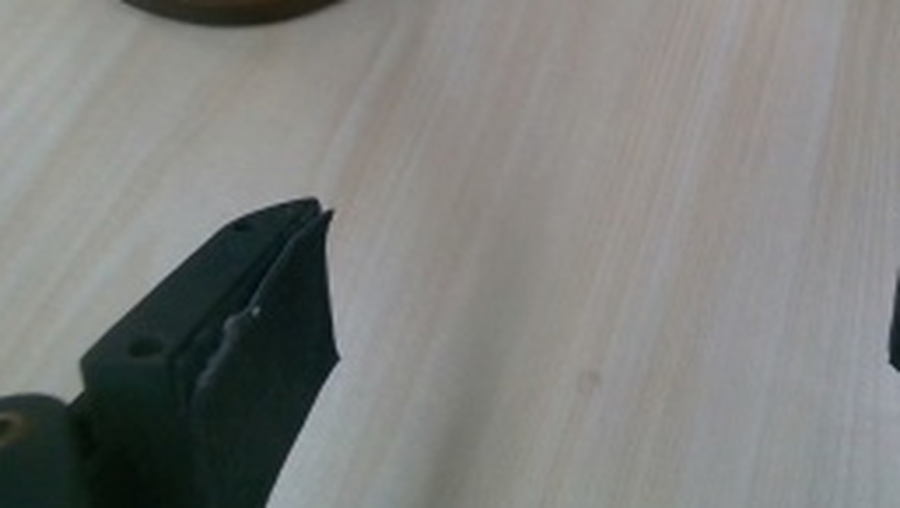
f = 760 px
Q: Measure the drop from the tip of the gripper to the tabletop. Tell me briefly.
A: The tips are 2.9 inches up.
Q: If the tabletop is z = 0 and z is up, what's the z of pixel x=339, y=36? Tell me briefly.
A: Its height is 0.0 inches.
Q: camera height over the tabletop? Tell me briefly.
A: The camera is at 7.0 inches.
